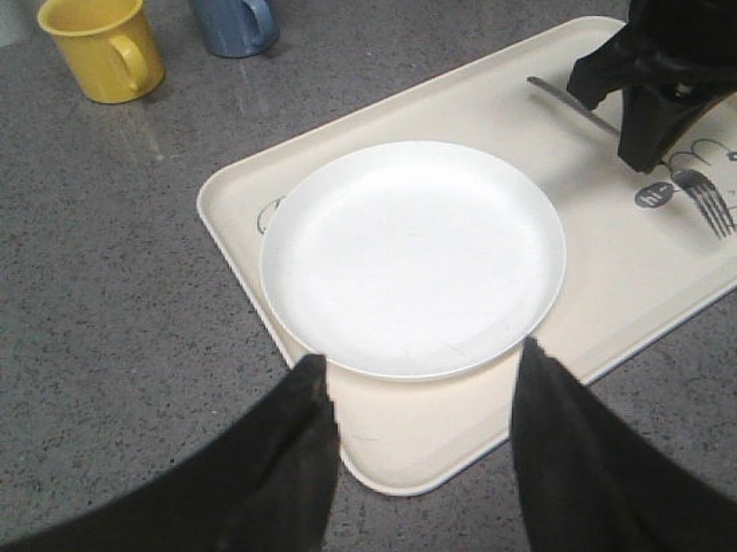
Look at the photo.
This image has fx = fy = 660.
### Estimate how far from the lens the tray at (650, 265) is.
About 401 mm

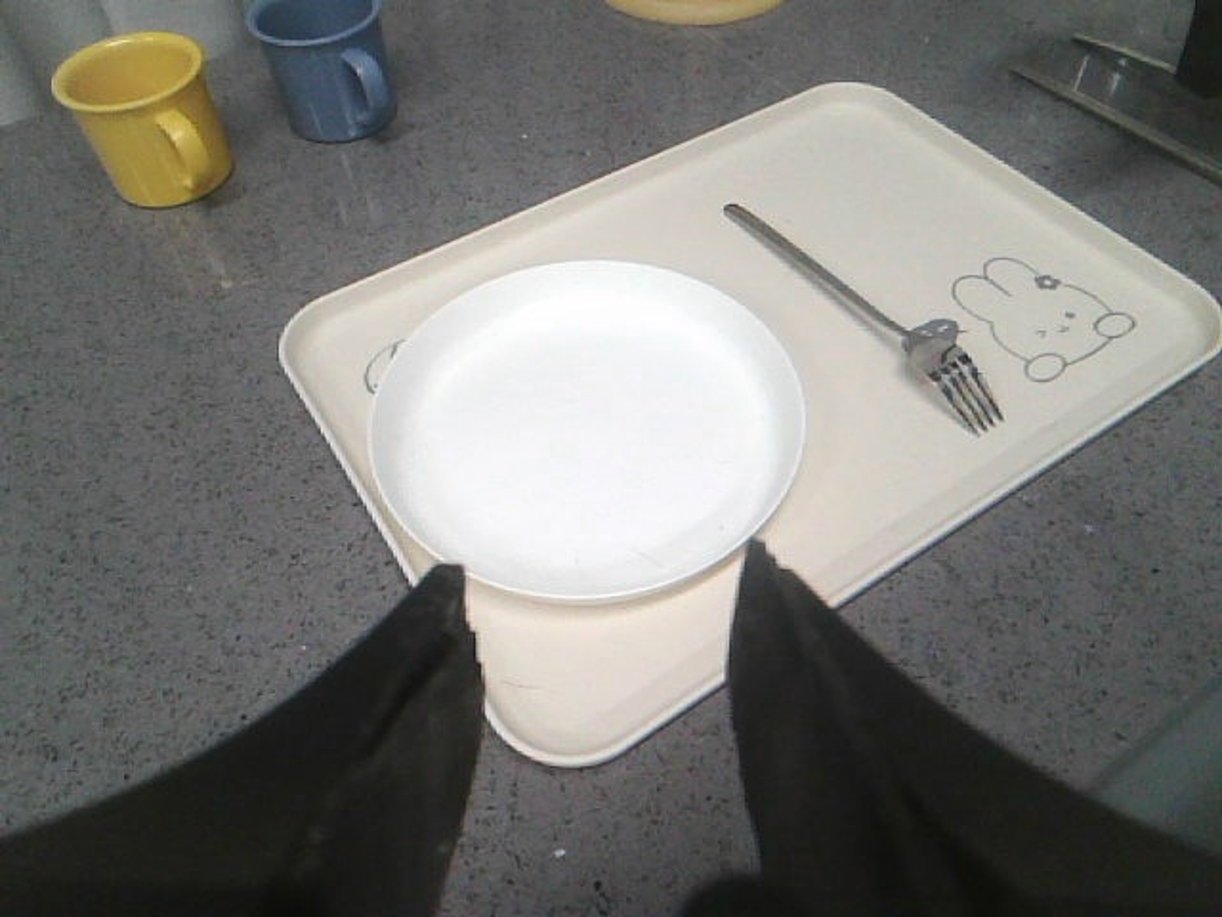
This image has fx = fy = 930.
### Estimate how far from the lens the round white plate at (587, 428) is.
About 410 mm

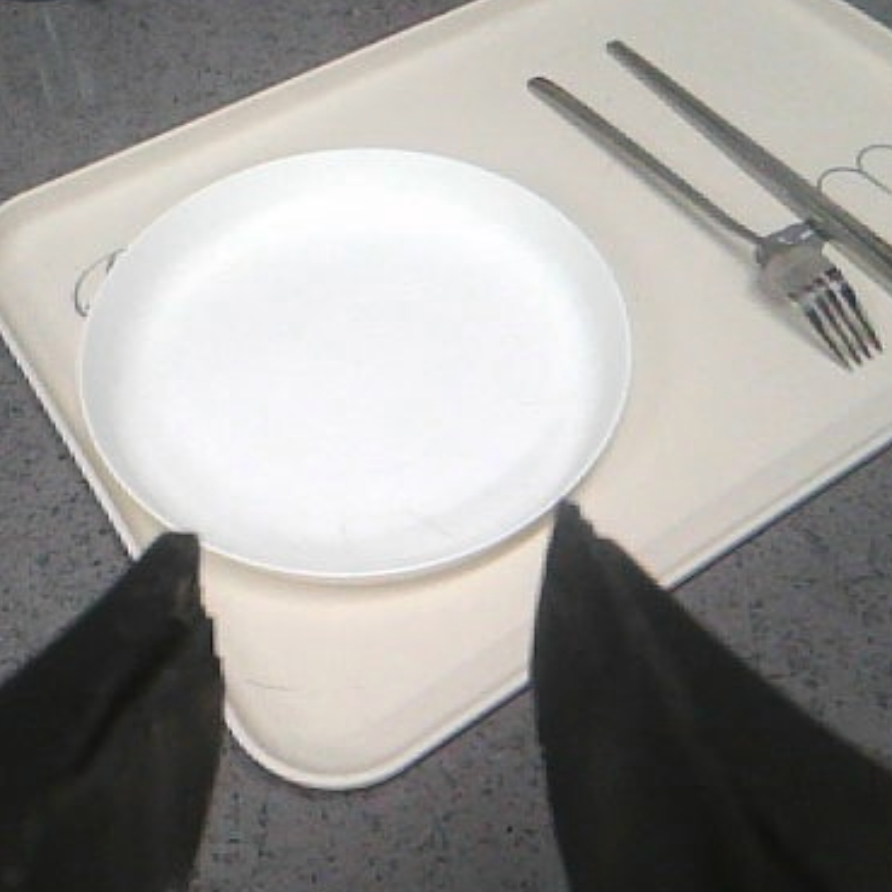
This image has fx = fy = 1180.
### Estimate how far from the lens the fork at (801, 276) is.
About 410 mm

